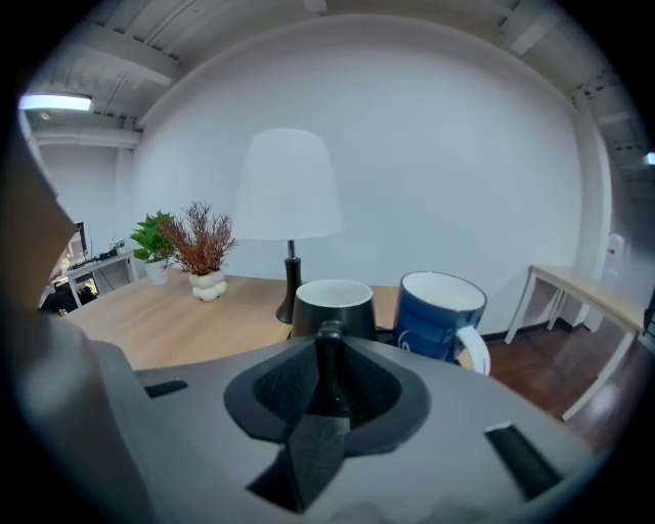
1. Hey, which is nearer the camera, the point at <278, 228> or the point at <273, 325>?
the point at <278, 228>
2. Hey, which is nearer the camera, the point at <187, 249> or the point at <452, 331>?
the point at <452, 331>
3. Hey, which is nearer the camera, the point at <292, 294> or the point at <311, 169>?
the point at <311, 169>
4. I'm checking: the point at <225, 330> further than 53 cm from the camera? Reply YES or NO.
NO
